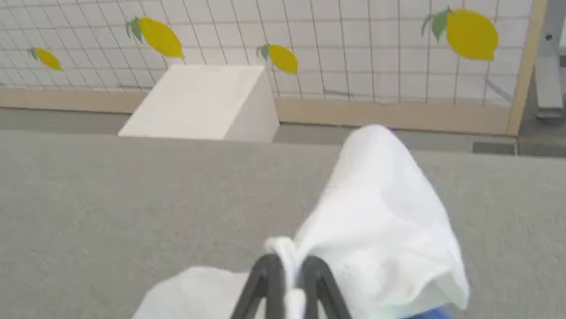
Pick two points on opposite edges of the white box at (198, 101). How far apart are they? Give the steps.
True span: about 26.0 cm
Opposite edges: (142, 101), (275, 103)
Apparent span = sqrt((275 - 142)^2 + (103 - 101)^2) = 133 px
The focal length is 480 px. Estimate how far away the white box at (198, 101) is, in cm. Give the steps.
Depth = focal length * true span / apparent span = 480 * 26.0 / 133 = 93.8 cm
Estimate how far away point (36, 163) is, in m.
0.495
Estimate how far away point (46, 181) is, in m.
0.463
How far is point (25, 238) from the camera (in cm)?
40.8
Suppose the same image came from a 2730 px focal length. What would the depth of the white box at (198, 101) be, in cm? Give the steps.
Depth = focal length * true span / apparent span = 2730 * 26.0 / 133 = 533.7 cm
